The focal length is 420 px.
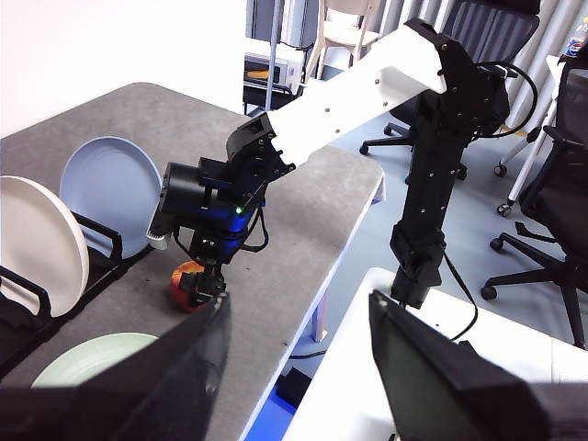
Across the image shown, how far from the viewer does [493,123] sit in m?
0.486

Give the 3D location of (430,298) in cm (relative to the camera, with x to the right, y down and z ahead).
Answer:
(22.8, 13.6, 73.8)

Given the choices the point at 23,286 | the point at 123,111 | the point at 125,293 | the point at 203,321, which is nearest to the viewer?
the point at 203,321

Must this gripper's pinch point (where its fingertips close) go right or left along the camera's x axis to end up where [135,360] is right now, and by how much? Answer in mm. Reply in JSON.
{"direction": "left", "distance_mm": 36}

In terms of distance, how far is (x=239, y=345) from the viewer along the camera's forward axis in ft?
2.022

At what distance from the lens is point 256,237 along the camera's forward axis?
79.6 centimetres

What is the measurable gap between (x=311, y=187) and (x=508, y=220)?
6.077 ft

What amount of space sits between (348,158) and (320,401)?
2.131 feet

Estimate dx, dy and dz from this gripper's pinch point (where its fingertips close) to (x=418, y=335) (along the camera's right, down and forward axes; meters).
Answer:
(0.027, -0.003, -0.025)

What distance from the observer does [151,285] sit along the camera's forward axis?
2.214 ft

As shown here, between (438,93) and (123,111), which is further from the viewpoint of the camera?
(123,111)

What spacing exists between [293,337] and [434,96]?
39.7 centimetres

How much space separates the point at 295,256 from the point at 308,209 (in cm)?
14.6

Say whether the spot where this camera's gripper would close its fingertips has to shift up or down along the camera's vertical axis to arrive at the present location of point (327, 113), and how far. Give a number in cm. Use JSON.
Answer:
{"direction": "up", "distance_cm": 14.6}

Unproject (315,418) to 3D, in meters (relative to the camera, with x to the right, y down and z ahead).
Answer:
(0.019, 0.262, 0.555)

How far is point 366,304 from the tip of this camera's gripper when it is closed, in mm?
612

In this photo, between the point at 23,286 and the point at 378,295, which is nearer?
the point at 378,295

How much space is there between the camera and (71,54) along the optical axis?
3.293ft

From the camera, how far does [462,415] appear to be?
7.3cm

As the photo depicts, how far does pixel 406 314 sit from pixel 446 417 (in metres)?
0.035

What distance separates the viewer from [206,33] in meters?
1.446

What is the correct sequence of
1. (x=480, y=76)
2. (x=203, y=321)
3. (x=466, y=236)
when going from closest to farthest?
1. (x=203, y=321)
2. (x=480, y=76)
3. (x=466, y=236)

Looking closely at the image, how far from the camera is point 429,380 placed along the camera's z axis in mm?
86

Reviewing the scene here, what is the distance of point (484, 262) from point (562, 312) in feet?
1.274

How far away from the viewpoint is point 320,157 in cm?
105.2

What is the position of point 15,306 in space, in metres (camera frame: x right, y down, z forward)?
(-0.400, 0.119, 0.586)

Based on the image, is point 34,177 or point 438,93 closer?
point 438,93
